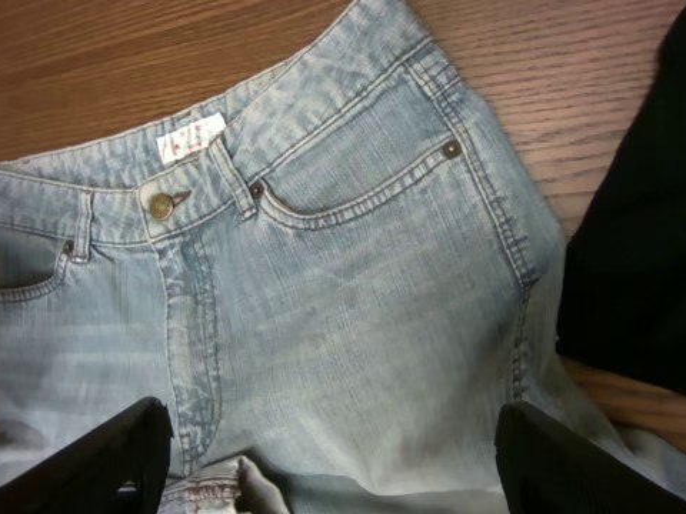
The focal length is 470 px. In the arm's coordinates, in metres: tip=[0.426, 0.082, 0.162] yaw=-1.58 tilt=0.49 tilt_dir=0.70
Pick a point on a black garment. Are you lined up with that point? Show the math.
Black garment: pixel (676, 314)
Spot straight below the gripper: (430, 304)
Offset right in the picture ≈ 0.109 m
Offset up in the picture ≈ 0.001 m
Picture right, in the arm's axes = (cos(yaw), sin(yaw)) = (cos(-1.58), sin(-1.58)) = (-0.009, -1.000)
Picture up, in the arm's axes = (-sin(yaw), cos(yaw)) = (1.000, -0.009)
Move = offset right × picture right + offset up × picture up = 0.109 × (-0.009, -1.000) + 0.001 × (1.000, -0.009) = (0.000, -0.109) m
Target = tip + move = (0.426, 0.082) + (0.000, -0.109) = (0.426, -0.027) m
Distance to move = √(0.000² + (-0.109)²) = 0.109 m
Lined up (within 0.02 m)? 0.109 ≥ 0.02, so no
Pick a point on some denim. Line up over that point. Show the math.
Denim: pixel (325, 311)
Spot straight below the gripper: (430, 304)
Offset right in the picture ≈ -0.059 m
Offset up in the picture ≈ -0.009 m
Picture right, in the arm's axes = (cos(yaw), sin(yaw)) = (cos(-1.58), sin(-1.58)) = (-0.009, -1.000)
Picture up, in the arm's axes = (-sin(yaw), cos(yaw)) = (1.000, -0.009)
Move = offset right × picture right + offset up × picture up = -0.059 × (-0.009, -1.000) + (-0.009) × (1.000, -0.009) = (-0.008, 0.059) m
Target = tip + move = (0.426, 0.082) + (-0.008, 0.059) = (0.418, 0.141) m
Distance to move = √((-0.008)² + 0.059²) = 0.060 m
Lined up to begin with (within 0.02 m)? 0.060 ≥ 0.02, so no
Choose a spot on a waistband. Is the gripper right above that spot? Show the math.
Waistband: pixel (70, 193)
Spot straight below the gripper: (430, 304)
Offset right in the picture ≈ -0.258 m
Offset up in the picture ≈ 0.063 m
Picture right, in the arm's axes = (cos(yaw), sin(yaw)) = (cos(-1.58), sin(-1.58)) = (-0.009, -1.000)
Picture up, in the arm's axes = (-sin(yaw), cos(yaw)) = (1.000, -0.009)
Move = offset right × picture right + offset up × picture up = -0.258 × (-0.009, -1.000) + 0.063 × (1.000, -0.009) = (0.065, 0.257) m
Target = tip + move = (0.426, 0.082) + (0.065, 0.257) = (0.491, 0.339) m
Distance to move = √(0.065² + 0.257²) = 0.265 m
Lined up (within 0.02 m)? 0.265 ≥ 0.02, so no
